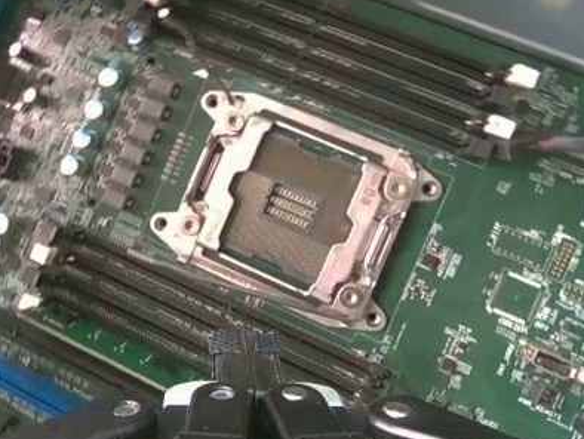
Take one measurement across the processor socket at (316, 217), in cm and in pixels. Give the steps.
Physical size ~ 8.3 cm
Edges: (196, 170), (391, 246)
Apparent size = sqrt((391 - 196)**2 + (246 - 170)**2) = 209 px
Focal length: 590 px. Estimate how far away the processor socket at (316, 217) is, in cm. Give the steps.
Distance = focal length * physical size / apparent size = 590 * 8.3 / 209 = 23.4 cm
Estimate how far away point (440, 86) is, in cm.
22.8
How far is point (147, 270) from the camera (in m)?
0.243
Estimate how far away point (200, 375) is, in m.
0.235
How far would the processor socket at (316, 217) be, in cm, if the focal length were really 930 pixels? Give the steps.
Distance = focal length * physical size / apparent size = 930 * 8.3 / 209 = 36.9 cm
